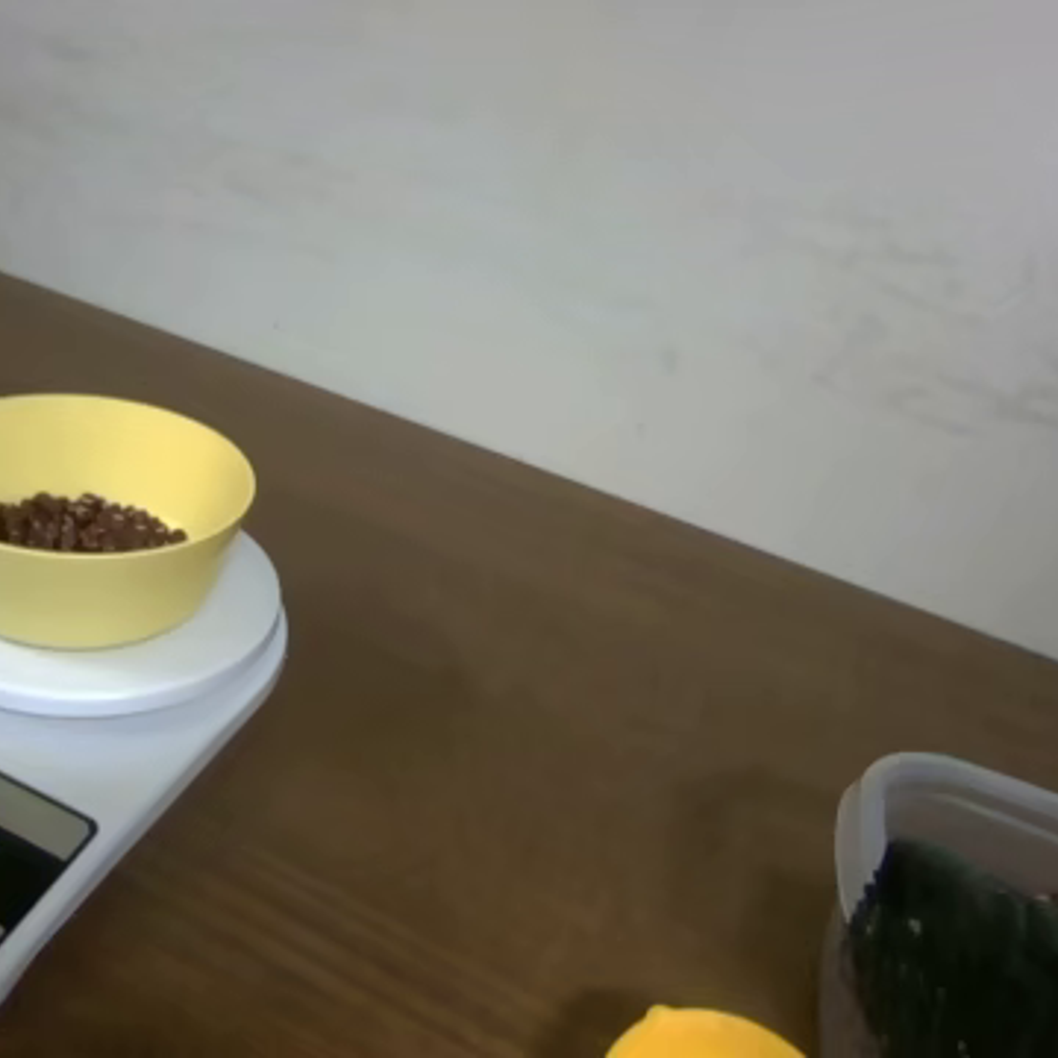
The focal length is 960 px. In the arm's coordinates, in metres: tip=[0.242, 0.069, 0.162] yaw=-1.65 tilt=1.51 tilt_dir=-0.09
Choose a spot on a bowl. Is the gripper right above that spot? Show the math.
Bowl: at (1, 451)
Spot straight below the gripper: below the image
Error right in the image ≈ -0.145 m
Error up in the image ≈ 0.268 m
Image right, in the arm's axes = (cos(yaw), sin(yaw)) = (cos(-1.65), sin(-1.65)) = (-0.079, -0.997)
Image up, in the arm's axes = (-sin(yaw), cos(yaw)) = (0.997, -0.079)
Move = error right · image right + error up · image up = -0.145 · (-0.079, -0.997) + 0.268 · (0.997, -0.079) = (0.279, 0.123) m
New position = tip + move = (0.242, 0.069) + (0.279, 0.123) = (0.521, 0.192) m
Length of the move = √(0.279² + 0.123²) = 0.305 m
Lined up (within 0.02 m)? 0.305 ≥ 0.02, so no
